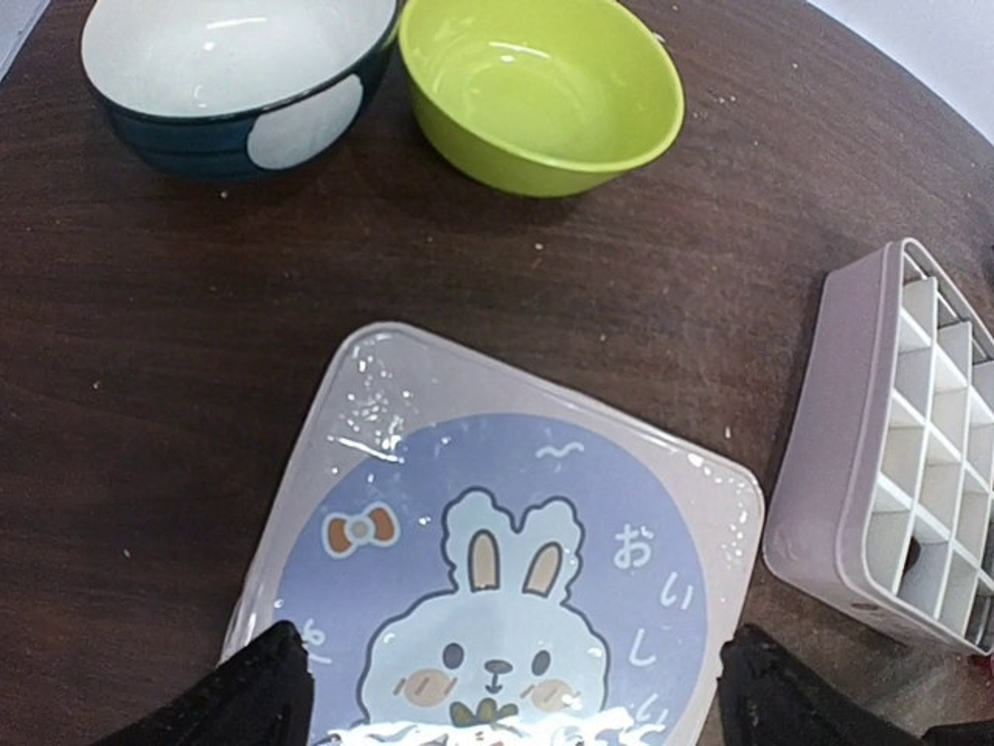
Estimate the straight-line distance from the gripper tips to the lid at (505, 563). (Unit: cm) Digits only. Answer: 7.9
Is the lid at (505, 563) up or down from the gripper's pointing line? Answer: down
